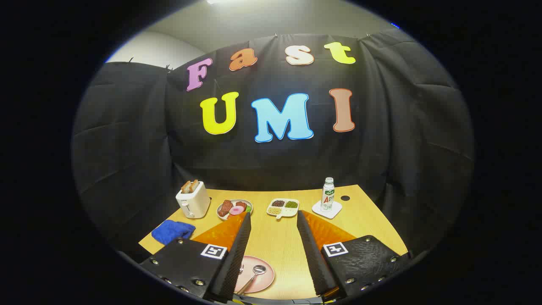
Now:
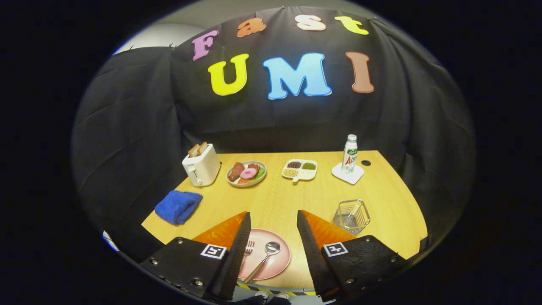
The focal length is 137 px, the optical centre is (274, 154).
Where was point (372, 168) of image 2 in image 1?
[350, 203]
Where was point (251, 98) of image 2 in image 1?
[239, 140]
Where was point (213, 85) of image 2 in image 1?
[204, 123]
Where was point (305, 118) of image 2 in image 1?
[288, 160]
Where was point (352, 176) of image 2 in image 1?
[331, 212]
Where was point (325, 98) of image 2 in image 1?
[307, 141]
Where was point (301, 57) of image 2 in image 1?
[287, 98]
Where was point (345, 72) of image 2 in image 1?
[327, 112]
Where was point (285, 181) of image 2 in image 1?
[270, 218]
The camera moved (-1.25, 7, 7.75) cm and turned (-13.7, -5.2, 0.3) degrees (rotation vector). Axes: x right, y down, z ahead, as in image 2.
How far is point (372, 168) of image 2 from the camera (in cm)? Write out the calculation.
Same point in image 1: (350, 203)
Lens distortion: too large to triangulate
Depth by eye ≈ 53.3 cm
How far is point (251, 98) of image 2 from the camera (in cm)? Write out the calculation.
Same point in image 1: (239, 140)
Lens distortion: too large to triangulate
Depth by eye ≈ 71.2 cm
